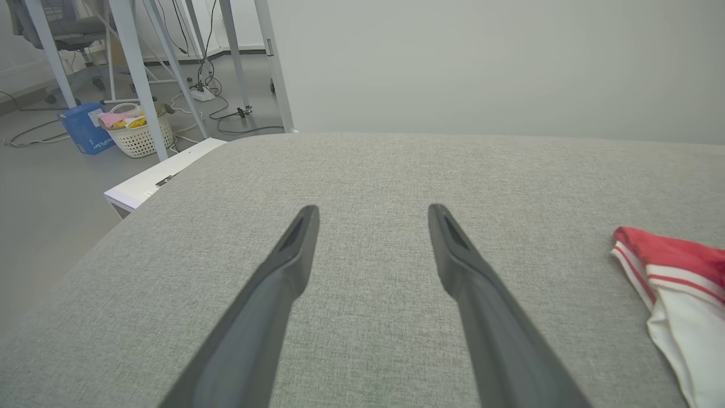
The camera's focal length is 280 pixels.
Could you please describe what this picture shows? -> Two grey gripper fingers reach over a grey fabric-like surface with a red and white striped cloth at the right edge, while a blue box, a basket and some cables sit on the floor in the background.
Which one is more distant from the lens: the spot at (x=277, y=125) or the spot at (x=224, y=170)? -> the spot at (x=277, y=125)
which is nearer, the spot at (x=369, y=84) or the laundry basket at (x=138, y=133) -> the spot at (x=369, y=84)
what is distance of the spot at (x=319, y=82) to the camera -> 629 mm
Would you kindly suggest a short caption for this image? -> Robot gripper above a mostly empty work surface
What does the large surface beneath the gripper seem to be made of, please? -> It seems to be covered in a woven grey fabric.
